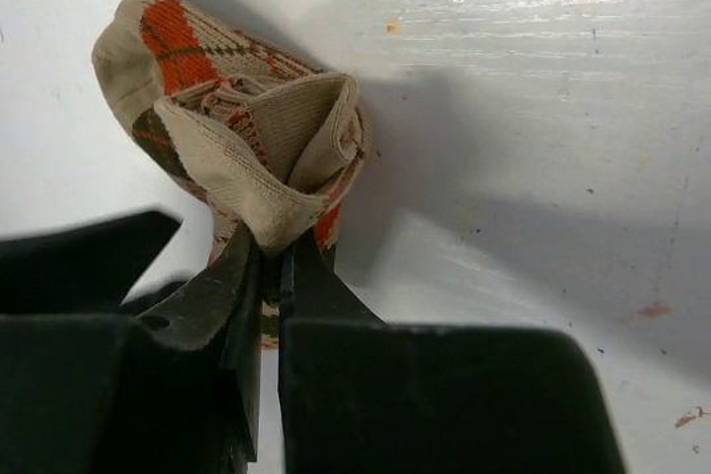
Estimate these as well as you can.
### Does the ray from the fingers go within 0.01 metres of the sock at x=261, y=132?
nope

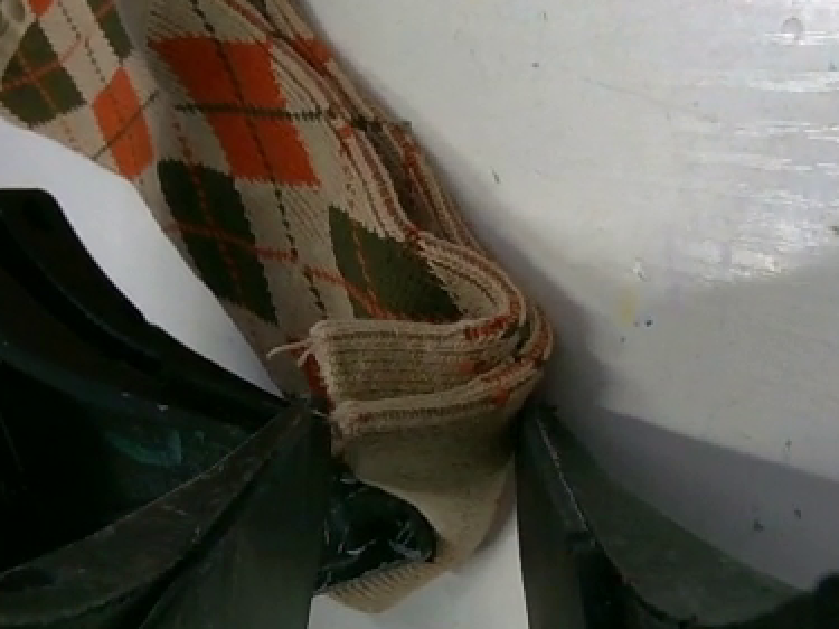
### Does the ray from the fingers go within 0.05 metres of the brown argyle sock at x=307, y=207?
yep

